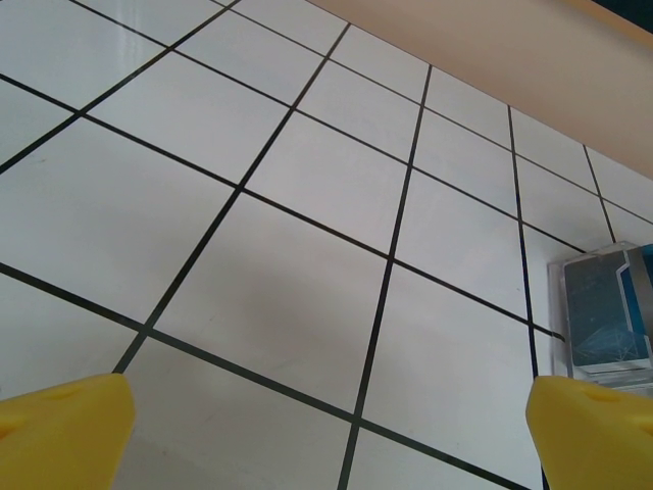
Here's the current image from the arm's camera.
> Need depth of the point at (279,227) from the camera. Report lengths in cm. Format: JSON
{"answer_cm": 23.0}
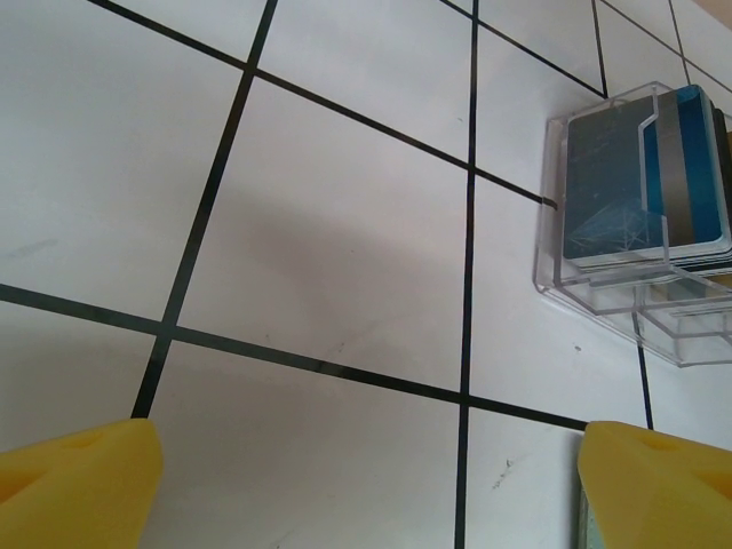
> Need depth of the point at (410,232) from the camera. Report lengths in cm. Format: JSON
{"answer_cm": 17.2}
